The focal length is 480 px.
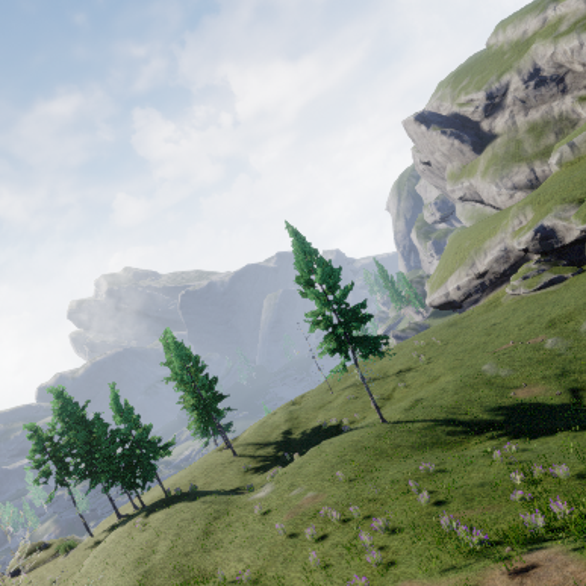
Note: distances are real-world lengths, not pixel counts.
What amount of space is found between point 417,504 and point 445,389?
1642 cm

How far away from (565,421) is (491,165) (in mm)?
52992

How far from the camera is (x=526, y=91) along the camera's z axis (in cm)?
7032

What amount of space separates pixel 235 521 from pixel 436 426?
13704 mm

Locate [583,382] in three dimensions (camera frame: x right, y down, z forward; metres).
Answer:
(17.32, 5.42, 32.91)

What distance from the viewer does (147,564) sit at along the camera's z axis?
27.3 m

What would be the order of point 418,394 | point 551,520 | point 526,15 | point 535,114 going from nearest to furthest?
point 551,520
point 418,394
point 535,114
point 526,15

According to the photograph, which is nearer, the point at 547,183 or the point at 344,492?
the point at 344,492

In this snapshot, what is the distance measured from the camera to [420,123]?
81578 mm

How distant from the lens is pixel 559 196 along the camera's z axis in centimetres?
5358

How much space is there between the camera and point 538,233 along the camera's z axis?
2078 inches

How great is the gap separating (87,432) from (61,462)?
3.75m

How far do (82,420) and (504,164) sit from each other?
62804 mm

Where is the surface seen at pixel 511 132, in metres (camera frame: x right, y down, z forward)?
(29.77, -22.64, 72.98)

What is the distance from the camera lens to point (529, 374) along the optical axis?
35.6 metres

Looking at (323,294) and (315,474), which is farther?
(323,294)

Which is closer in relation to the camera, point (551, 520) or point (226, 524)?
point (551, 520)

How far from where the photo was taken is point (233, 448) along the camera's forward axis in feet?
160

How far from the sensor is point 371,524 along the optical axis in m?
21.5

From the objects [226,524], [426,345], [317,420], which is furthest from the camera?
[426,345]

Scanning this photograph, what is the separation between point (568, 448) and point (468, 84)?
6917 centimetres

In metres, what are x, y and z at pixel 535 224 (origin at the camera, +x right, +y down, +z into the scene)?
(23.72, -6.93, 52.95)

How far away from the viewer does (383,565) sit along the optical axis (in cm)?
1855
